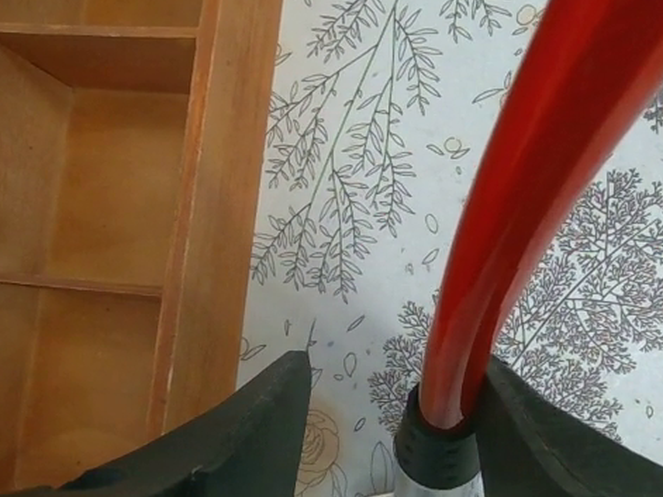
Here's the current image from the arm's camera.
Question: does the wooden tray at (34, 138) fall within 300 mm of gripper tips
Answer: yes

